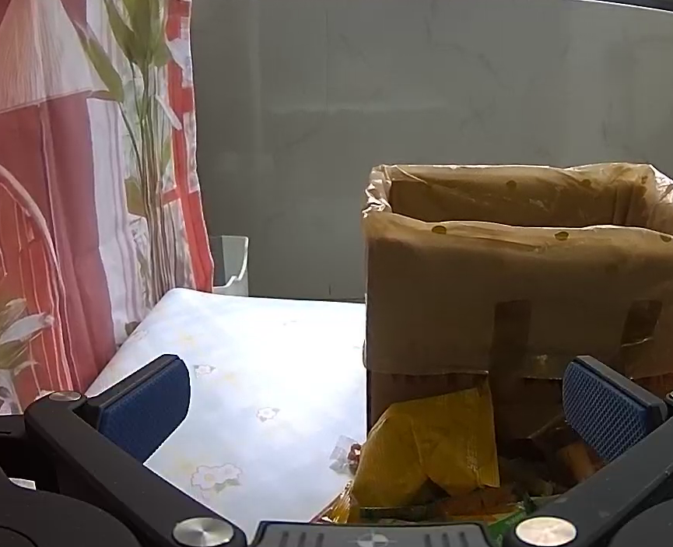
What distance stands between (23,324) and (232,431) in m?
0.235

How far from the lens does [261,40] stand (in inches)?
62.09

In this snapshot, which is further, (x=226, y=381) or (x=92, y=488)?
(x=226, y=381)

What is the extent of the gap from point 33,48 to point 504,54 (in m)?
1.438

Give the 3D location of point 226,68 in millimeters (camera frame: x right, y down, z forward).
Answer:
(-327, -594, 1608)

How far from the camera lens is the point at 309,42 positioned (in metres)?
1.583

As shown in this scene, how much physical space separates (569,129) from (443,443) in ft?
5.196

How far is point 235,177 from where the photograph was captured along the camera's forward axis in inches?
68.70

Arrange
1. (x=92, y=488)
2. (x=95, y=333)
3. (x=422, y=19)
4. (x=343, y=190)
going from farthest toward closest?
(x=343, y=190), (x=422, y=19), (x=95, y=333), (x=92, y=488)

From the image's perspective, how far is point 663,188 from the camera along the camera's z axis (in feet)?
1.694

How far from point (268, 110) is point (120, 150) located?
0.976 metres

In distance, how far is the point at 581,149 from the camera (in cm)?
173.0

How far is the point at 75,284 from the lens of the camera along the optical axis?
2.110 ft

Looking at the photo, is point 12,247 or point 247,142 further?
point 247,142

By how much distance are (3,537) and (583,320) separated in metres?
0.435

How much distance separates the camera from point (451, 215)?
0.594 metres

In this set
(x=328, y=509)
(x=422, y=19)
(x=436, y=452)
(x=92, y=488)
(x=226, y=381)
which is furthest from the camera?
(x=422, y=19)

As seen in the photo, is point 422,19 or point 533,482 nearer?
point 533,482

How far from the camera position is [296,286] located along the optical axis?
6.247 feet

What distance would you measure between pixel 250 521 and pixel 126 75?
58.7cm

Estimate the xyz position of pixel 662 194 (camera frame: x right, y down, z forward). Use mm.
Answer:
(324, -74, 511)

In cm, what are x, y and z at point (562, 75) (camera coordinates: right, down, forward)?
(69.5, -60.5, 162.9)

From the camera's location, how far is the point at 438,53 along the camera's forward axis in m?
1.602
